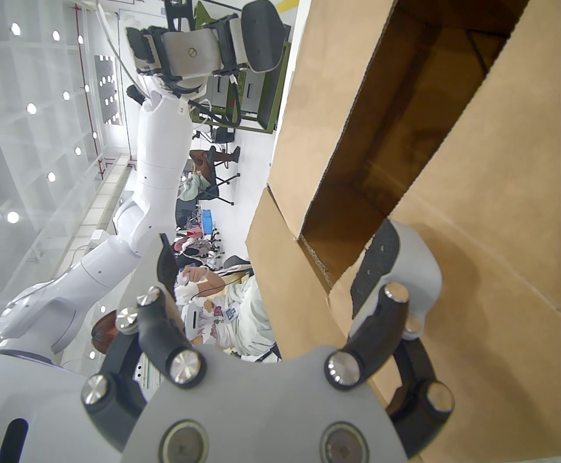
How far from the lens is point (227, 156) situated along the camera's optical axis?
3.071 meters

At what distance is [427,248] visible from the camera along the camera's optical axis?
0.079 metres

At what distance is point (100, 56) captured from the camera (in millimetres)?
4833

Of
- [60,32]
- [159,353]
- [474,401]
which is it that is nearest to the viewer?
[159,353]

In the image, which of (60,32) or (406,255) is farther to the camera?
(60,32)

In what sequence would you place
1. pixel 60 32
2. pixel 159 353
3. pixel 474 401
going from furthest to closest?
pixel 60 32, pixel 474 401, pixel 159 353

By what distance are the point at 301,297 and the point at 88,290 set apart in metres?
0.463

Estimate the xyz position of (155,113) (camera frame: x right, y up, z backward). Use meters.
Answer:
(-0.182, 0.170, -0.318)

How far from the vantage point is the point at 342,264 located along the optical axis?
21.4 cm

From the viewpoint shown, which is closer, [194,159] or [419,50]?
[419,50]

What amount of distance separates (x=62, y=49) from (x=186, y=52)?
7.610m

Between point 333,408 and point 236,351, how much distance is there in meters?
1.138

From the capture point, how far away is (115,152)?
5.752 metres

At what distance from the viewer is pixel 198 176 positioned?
10.005 feet

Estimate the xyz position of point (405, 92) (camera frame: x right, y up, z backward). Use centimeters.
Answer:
(16.1, 15.7, -24.0)

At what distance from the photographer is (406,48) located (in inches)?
8.22

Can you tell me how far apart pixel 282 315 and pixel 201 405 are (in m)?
0.209

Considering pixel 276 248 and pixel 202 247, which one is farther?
pixel 202 247

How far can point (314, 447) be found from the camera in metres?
0.046

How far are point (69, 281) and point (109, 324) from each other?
20.23 inches

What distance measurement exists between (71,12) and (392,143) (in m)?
8.187

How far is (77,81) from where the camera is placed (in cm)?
495.7

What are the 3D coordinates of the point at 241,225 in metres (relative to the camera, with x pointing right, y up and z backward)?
(-0.464, -0.042, -3.048)
